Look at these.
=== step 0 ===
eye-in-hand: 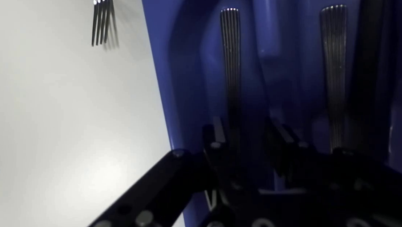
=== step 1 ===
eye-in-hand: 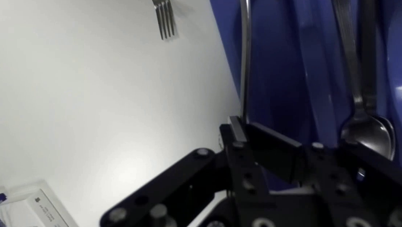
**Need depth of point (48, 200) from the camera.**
About 58.0 cm

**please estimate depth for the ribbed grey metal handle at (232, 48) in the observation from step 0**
About 17.5 cm

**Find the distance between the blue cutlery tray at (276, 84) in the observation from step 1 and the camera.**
About 27.0 cm

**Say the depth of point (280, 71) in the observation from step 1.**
About 26.3 cm

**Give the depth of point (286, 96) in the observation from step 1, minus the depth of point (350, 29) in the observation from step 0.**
12.5 cm

